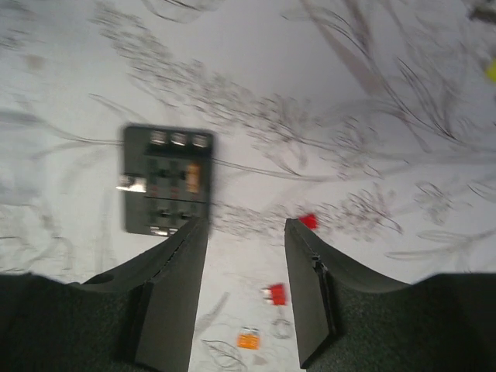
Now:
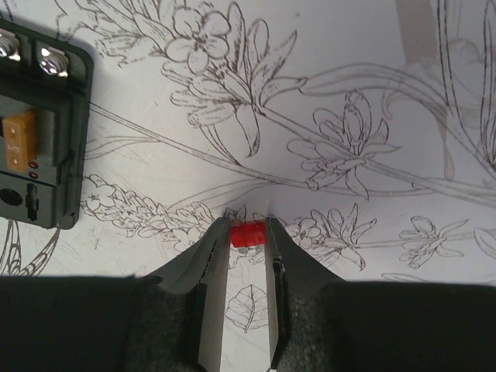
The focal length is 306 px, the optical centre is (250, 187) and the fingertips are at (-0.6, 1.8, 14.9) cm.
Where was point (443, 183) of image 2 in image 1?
[425, 155]
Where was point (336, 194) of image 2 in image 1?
[360, 179]
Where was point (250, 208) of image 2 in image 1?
[309, 201]
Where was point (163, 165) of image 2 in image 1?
[255, 186]
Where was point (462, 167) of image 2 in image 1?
[431, 142]
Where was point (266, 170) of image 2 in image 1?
[313, 174]
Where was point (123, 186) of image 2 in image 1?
[234, 205]
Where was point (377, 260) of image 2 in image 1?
[407, 223]
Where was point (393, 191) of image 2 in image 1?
[396, 169]
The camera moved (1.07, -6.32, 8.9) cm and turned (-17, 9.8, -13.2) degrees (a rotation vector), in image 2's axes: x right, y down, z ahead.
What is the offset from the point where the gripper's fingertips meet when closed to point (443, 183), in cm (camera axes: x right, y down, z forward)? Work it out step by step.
Same point in image 1: (425, 155)
Lens distortion: small
Corrected for the turn = (425, 155) rotated by (17, -9.8, 13.2) degrees = (382, 100)
Disparity in y = 100 − 183 = -83 px
Pixels from centre = 100 − 187 = -87 px
Depth = (focal length × move down − pixels from centre × move ahead) ÷ disparity = (306 × (-6.32) − (-87) × 8.9) ÷ (-83) = (-1933.92 − (-774.3)) ÷ (-83) = -1159.62 ÷ (-83) = 14.0 cm
Right of the camera ≈ 9.0 cm
Down from the camera ≈ -0.2 cm
Offset = (right, down, depth) − fingertips = (9.0, -0.2, 14.0) − (-0.6, 1.8, 14.9) = (9.6, -2.0, -0.9) cm
Between the fingers? no
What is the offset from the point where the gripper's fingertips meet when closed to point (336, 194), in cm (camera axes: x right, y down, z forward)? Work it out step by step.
Same point in image 1: (360, 179)
Lens distortion: small
Corrected for the turn = (360, 179) rotated by (17, -9.8, 13.2) degrees = (317, 108)
Disparity in y = 108 − 194 = -86 px
Pixels from centre = 108 − 187 = -79 px
Depth = (focal length × move down − pixels from centre × move ahead) ÷ disparity = (306 × (-6.32) − (-79) × 8.9) ÷ (-86) = (-1933.92 − (-703.1)) ÷ (-86) = -1230.82 ÷ (-86) = 14.3 cm
Right of the camera = (x − centre x) × depth ÷ focal length = (336 − 250) × 14.3 ÷ 306 = 4.0 cm
Down from the camera = (y − centre y) × depth ÷ focal length = (194 − 187) × 14.3 ÷ 306 = 0.3 cm
Offset = (right, down, depth) − fingertips = (4.0, 0.3, 14.3) − (-0.6, 1.8, 14.9) = (4.6, -1.5, -0.6) cm
Between the fingers? maybe
